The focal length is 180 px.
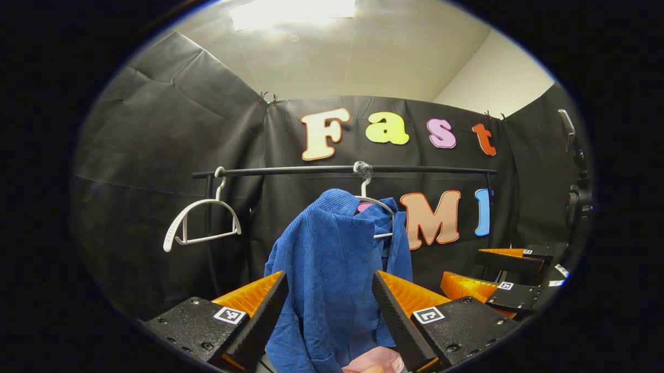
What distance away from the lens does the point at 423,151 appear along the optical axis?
791mm

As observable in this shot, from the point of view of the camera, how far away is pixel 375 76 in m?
1.67

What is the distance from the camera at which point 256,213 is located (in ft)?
2.51

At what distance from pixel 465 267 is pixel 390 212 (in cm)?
70.0

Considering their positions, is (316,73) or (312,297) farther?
(316,73)

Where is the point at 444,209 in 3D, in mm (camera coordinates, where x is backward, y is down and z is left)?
(-688, 116, -523)

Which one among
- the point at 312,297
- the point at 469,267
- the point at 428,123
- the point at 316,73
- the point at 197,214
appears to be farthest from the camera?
the point at 316,73

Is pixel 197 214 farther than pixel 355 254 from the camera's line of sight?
Yes

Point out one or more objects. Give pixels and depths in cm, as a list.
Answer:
- blue jacket (332, 277): 25.2 cm

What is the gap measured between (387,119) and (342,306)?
939mm

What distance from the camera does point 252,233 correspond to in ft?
2.42

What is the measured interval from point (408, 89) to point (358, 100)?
150.7cm

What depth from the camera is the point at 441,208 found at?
0.69 m

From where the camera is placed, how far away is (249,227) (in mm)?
742

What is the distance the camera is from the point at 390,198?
0.42 meters

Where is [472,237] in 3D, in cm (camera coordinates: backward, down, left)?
(-64.6, 28.6, -71.7)

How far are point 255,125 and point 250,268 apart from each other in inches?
33.20

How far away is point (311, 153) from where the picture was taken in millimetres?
844
